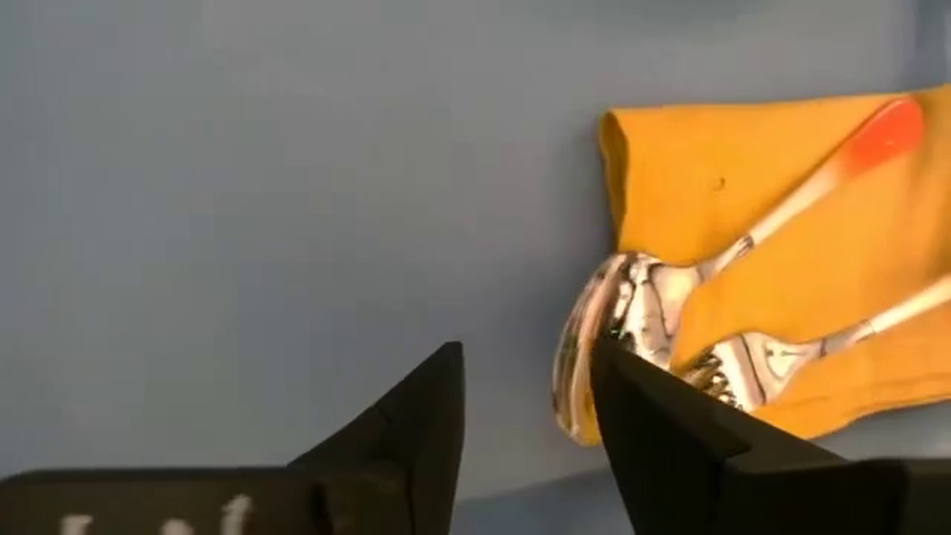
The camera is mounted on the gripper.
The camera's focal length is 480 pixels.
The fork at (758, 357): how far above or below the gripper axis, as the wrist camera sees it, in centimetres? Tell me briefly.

That's 2.3 centimeters down, gripper frame.

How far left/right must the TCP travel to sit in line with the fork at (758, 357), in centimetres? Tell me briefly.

It comes to 8.0 centimeters to the right.

